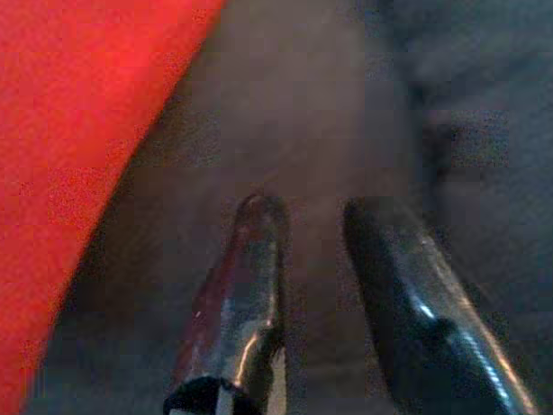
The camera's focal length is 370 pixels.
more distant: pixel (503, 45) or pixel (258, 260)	Pixel (503, 45)
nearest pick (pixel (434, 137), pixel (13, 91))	Pixel (13, 91)
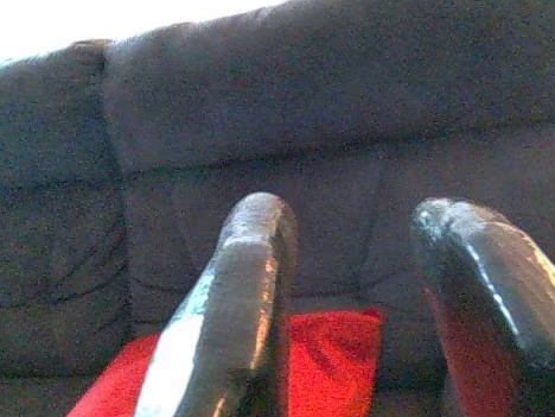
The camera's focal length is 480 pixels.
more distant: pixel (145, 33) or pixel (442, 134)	Pixel (145, 33)
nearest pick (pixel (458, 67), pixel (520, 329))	Pixel (520, 329)
